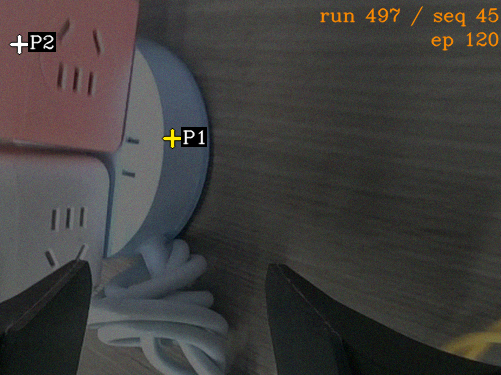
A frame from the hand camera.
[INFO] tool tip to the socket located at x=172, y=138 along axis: 4.8 cm
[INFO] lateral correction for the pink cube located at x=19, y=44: left by 4.6 cm
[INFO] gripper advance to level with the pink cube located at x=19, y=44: 4.5 cm
